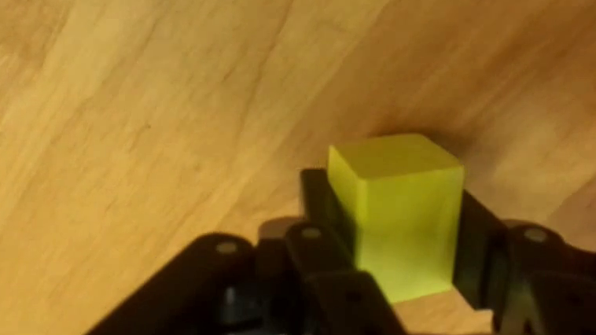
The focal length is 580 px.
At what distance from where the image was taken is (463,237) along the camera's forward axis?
14.2cm

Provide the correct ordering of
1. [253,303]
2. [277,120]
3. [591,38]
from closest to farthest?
[253,303]
[591,38]
[277,120]

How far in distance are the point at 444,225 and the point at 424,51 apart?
5.0 cm

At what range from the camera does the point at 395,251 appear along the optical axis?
5.80 inches

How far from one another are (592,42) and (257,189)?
0.105m

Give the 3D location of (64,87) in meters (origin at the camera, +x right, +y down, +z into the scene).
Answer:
(-0.077, -0.026, 0.185)

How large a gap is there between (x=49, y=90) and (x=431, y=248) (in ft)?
0.427

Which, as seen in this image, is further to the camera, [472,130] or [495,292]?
[472,130]

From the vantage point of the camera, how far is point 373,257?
14.7cm

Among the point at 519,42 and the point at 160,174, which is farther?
the point at 160,174

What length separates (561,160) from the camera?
0.551 feet

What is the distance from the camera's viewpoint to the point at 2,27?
0.181 metres

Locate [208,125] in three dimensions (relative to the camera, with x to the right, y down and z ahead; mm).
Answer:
(-28, -13, 182)

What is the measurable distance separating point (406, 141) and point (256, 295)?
0.067 meters

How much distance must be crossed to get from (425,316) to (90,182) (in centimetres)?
12.1

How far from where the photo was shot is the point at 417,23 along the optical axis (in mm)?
161

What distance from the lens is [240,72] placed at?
0.570 feet

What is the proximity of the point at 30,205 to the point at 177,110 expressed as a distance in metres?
0.070

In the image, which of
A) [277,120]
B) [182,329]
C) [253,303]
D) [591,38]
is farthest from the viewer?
[277,120]

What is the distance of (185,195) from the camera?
0.192 metres

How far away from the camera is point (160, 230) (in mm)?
198

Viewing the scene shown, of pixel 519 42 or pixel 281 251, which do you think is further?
pixel 519 42

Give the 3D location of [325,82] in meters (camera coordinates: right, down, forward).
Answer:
(0.008, -0.025, 0.171)
